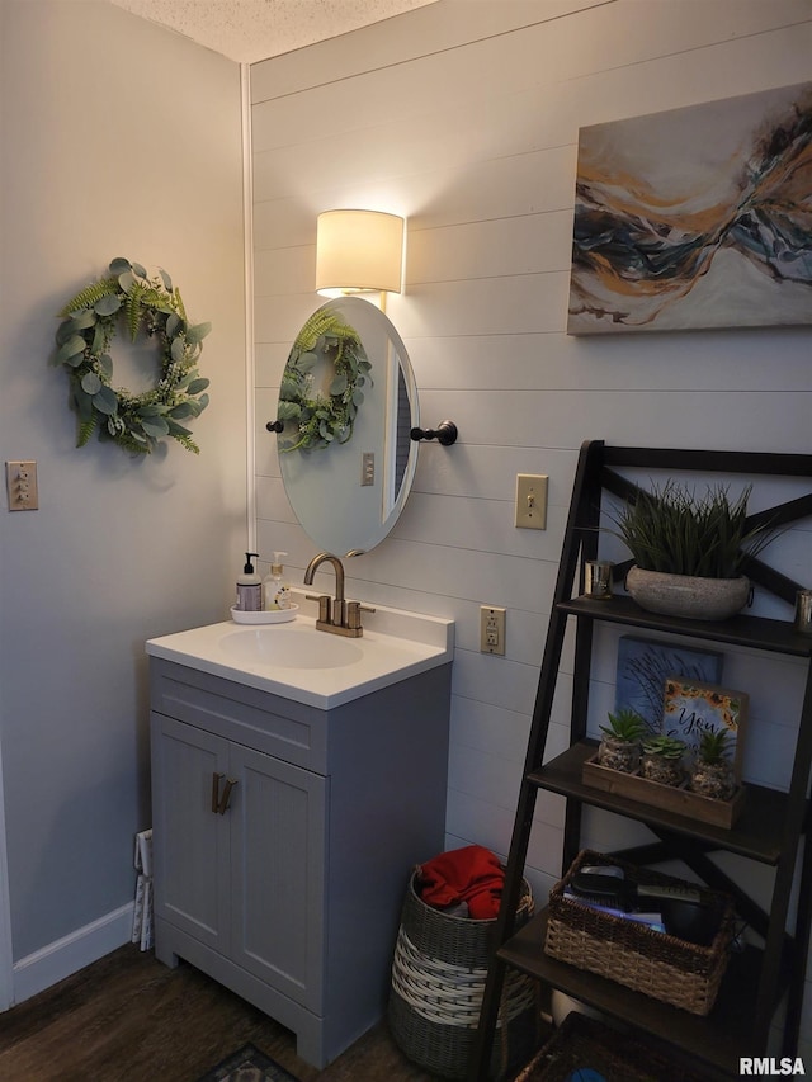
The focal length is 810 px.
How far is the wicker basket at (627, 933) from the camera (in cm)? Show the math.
Endpoints: (550, 895), (729, 960)
Physical span: about 34.2 cm
Span in the image = sqrt((729 - 550)^2 + (960 - 895)^2) = 190 px
Distance from the camera = focal length * physical span / span in the image = 810 * 34.2 / 190 = 145.8 cm
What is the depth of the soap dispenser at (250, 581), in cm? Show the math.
Endpoints: (248, 551), (248, 612)
Physical span: about 17.1 cm
Span in the image = 612 - 551 = 61 px
Distance from the camera = focal length * physical span / span in the image = 810 * 17.1 / 61 = 227.1 cm
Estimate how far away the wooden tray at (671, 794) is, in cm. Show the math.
Endpoints: (581, 773), (739, 810)
Physical span: about 29.1 cm
Span in the image = sqrt((739 - 581)^2 + (810 - 773)^2) = 162 px
Distance from the camera = focal length * physical span / span in the image = 810 * 29.1 / 162 = 145.5 cm
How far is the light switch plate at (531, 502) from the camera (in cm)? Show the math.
Endpoints: (532, 474), (530, 530)
Physical span: about 13.0 cm
Span in the image = sqrt((532 - 530)^2 + (530 - 474)^2) = 56 px
Distance from the camera = focal length * physical span / span in the image = 810 * 13.0 / 56 = 188.0 cm
